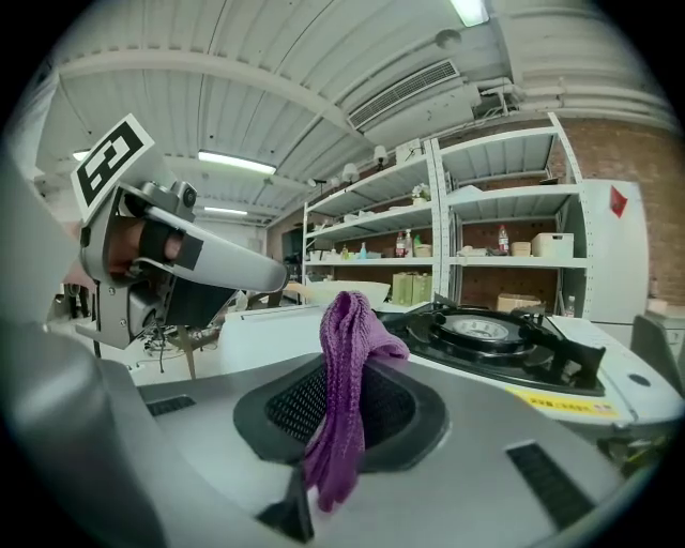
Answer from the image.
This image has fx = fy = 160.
1. From where the camera sits, does the spot at [250, 307] lie nearer than the purple cloth seen at [348, 376]? Write 1 for yes and 0 for no.
0
2. From the camera, how far is the spot at [320, 262], in millimetres?
2142 millimetres
3. Depth reading at the spot at [383, 149], in millimetres?
1460 millimetres
4. camera distance: the spot at [294, 288] less than the spot at [306, 202]? Write 1 for yes and 0 for no.
1
